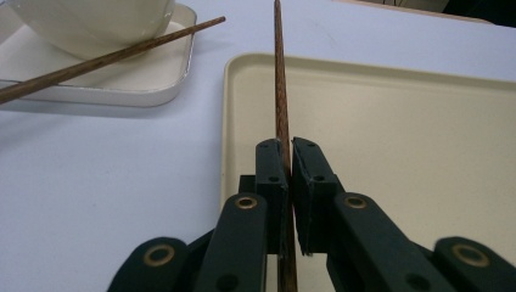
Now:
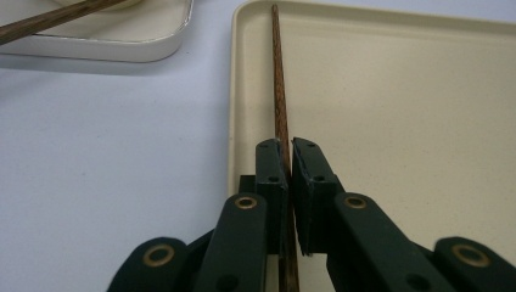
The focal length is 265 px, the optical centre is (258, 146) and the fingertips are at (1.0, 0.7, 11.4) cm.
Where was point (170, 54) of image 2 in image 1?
[171, 99]
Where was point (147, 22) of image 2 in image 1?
[151, 72]
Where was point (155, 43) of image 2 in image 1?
[158, 92]
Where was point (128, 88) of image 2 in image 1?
[133, 129]
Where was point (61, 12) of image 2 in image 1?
[80, 67]
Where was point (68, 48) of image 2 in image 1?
[83, 95]
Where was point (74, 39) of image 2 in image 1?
[90, 89]
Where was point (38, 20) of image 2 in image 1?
[61, 73]
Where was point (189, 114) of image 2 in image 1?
[186, 153]
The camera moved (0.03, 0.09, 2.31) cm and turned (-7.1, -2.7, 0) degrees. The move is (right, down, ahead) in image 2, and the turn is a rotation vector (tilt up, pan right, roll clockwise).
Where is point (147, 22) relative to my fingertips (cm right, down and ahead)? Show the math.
In image 1: (151, 72)
Lens distortion: small
Corrected for the turn = (151, 72) rotated by (7.1, 2.7, 0) degrees = (161, 37)
Parallax in y = 37 - 22 = 15 px
Pixels from centre = 37 - 146 = -109 px
Depth = (focal length * move down - pixels from centre * move ahead) / parallax = (265 * 0.09 - (-109) * 2.31) / 15 = (23.85 - (-251.79)) / 15 = 275.64 / 15 = 18.4 cm
Right of the camera = (x - centre x) * depth / focal length = (147 - 258) * 18.4 / 265 = -7.7 cm
Down from the camera = (y - centre y) * depth / focal length = (22 - 146) * 18.4 / 265 = -8.6 cm
From the fingertips = (right, down, depth) - fingertips = (-7.7, -8.6, 18.4) - (1.0, 0.7, 11.4) = (-8.7, -9.3, 7.0) cm
Between the fingers? no
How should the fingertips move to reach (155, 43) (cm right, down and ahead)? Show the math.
In image 1: (158, 92)
Lens distortion: small
Corrected for the turn = (158, 92) rotated by (7.1, 2.7, 0) degrees = (169, 58)
Parallax in y = 58 - 43 = 15 px
Pixels from centre = 58 - 146 = -88 px
Depth = (focal length * move down - pixels from centre * move ahead) / parallax = (265 * 0.09 - (-88) * 2.31) / 15 = (23.85 - (-203.28)) / 15 = 227.13 / 15 = 15.1 cm
Right of the camera = (x - centre x) * depth / focal length = (155 - 258) * 15.1 / 265 = -5.9 cm
Down from the camera = (y - centre y) * depth / focal length = (43 - 146) * 15.1 / 265 = -5.9 cm
From the fingertips = (right, down, depth) - fingertips = (-5.9, -5.9, 15.1) - (1.0, 0.7, 11.4) = (-6.9, -6.6, 3.7) cm
Between the fingers? no
